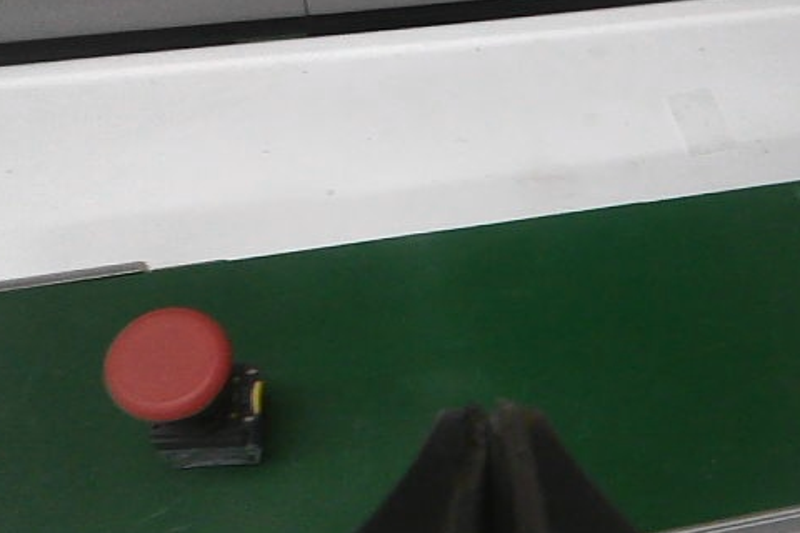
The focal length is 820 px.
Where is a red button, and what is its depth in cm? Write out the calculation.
Position in the image: (169, 363)
Endpoints: (128, 324), (207, 403)
Apparent size = √((207 − 128)² + (403 − 324)²) = 112 px
Real size ≈ 3.8 cm
Distance from the camera = focal length × real size / apparent size = 820 × 3.8 / 112 = 27.8 cm
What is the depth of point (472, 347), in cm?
34.3
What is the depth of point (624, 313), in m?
0.353
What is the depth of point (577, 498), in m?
0.090
